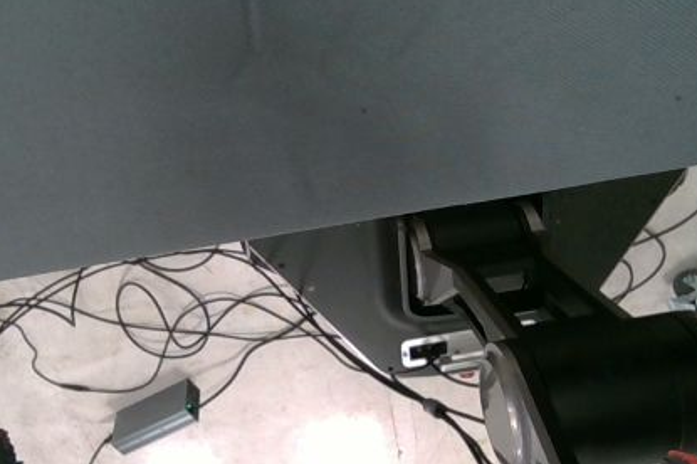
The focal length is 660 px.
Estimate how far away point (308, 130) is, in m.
0.212
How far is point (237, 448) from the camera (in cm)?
141.1
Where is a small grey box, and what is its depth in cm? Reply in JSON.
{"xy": [170, 409], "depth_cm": 130.2}
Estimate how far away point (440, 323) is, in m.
0.895
